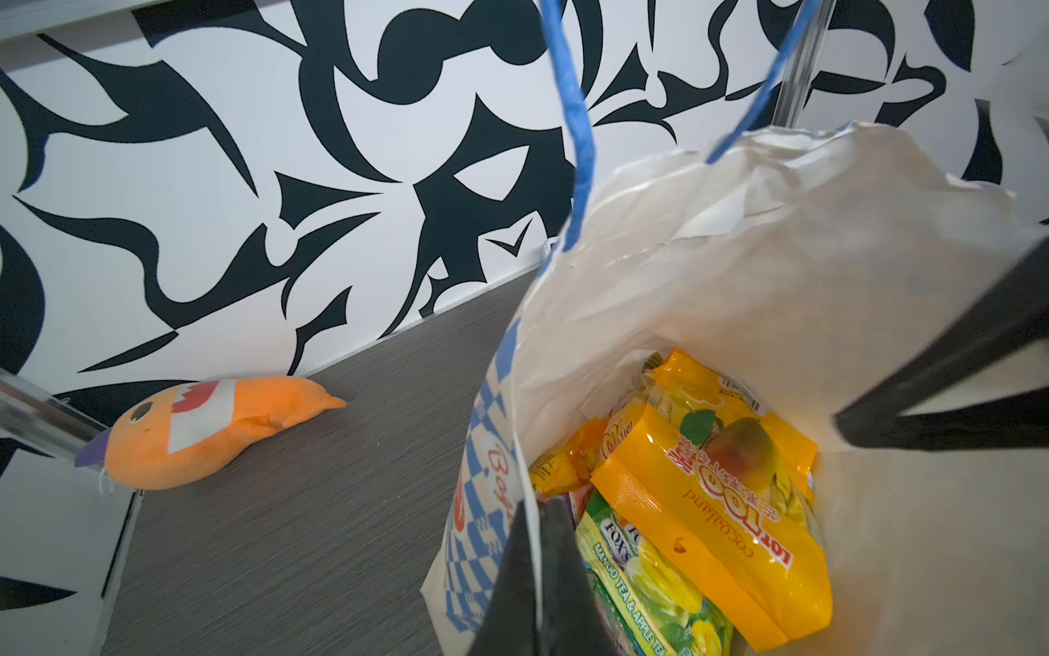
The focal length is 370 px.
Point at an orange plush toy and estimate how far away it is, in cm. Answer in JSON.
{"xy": [180, 435], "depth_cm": 38.1}
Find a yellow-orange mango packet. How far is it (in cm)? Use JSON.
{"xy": [705, 481], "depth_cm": 23.6}
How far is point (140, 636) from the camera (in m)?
0.341
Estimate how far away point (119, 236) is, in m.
0.378
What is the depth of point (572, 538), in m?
0.078
